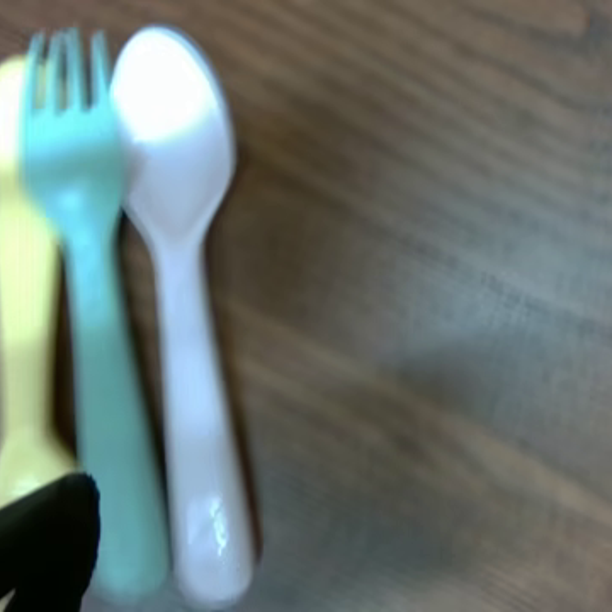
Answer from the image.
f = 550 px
Prompt: Panning which way, left or right, would bring the teal fork located at (72, 153) through the centre of the view before it exits?
Response: left

Prompt: If a detector's box for the teal fork located at (72, 153) landed squarely on the spoon located at (165, 90), is the box displaced to the right or left of where it belongs?
Response: right

Prompt: Is the spoon located at (165, 90) most distant from the left or right edge of the photo?
Response: right

Prompt: With y growing downward, would a filter keeping objects whose y is smaller than the y of the pale utensil located at (34, 459) keep the teal fork located at (72, 153)?
Response: yes

